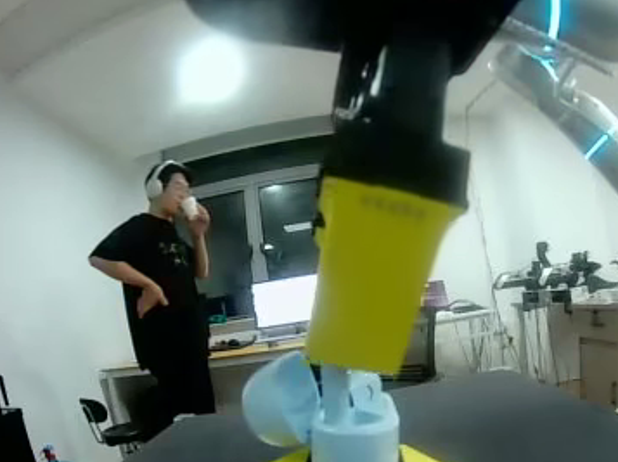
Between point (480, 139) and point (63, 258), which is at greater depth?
I think point (480, 139).
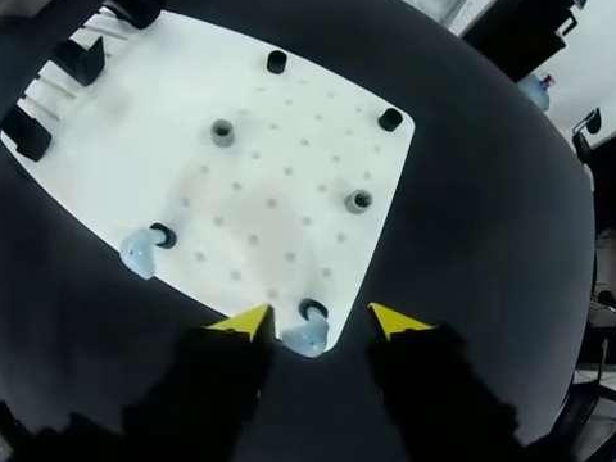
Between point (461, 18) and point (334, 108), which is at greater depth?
I think point (461, 18).
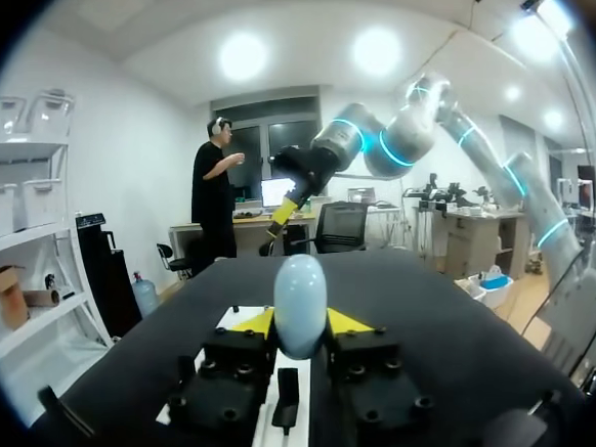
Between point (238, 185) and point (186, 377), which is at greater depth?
I think point (238, 185).
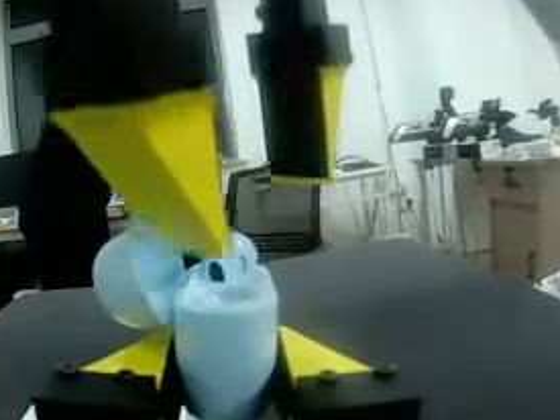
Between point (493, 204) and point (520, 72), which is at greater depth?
I think point (520, 72).
